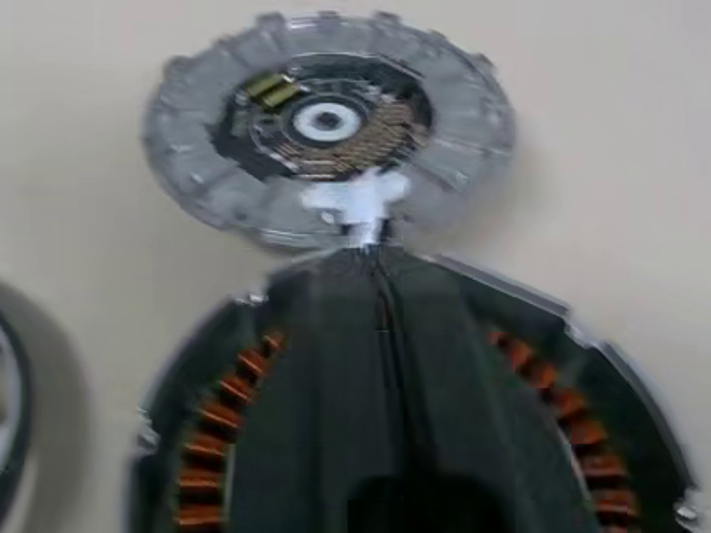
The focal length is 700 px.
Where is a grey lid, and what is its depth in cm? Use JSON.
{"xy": [297, 103], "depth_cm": 18.3}
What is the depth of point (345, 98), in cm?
18.3
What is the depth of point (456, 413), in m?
0.062
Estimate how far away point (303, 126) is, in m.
0.176
